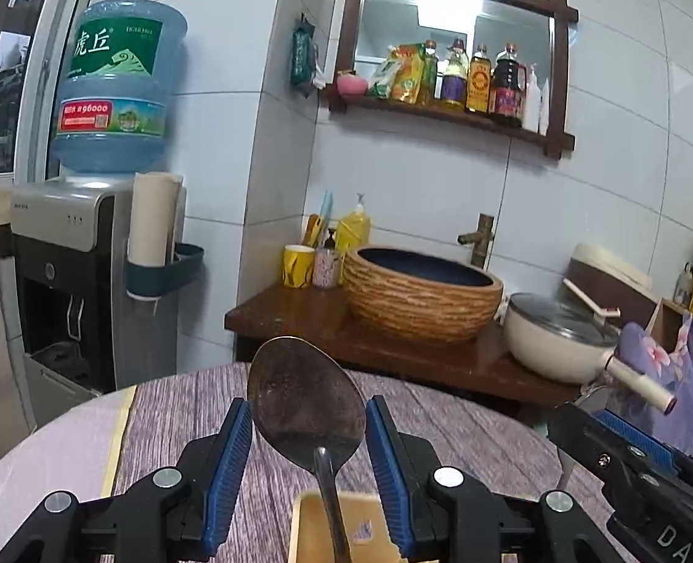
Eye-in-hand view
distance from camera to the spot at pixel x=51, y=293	0.648 m
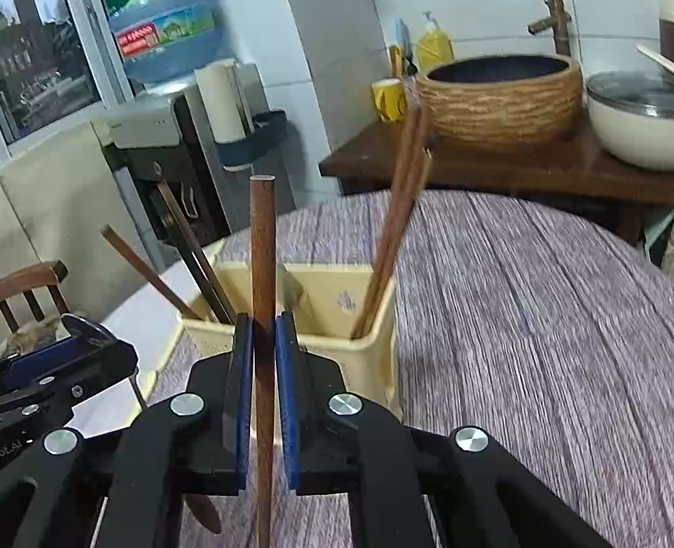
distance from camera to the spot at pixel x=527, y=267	0.468 m
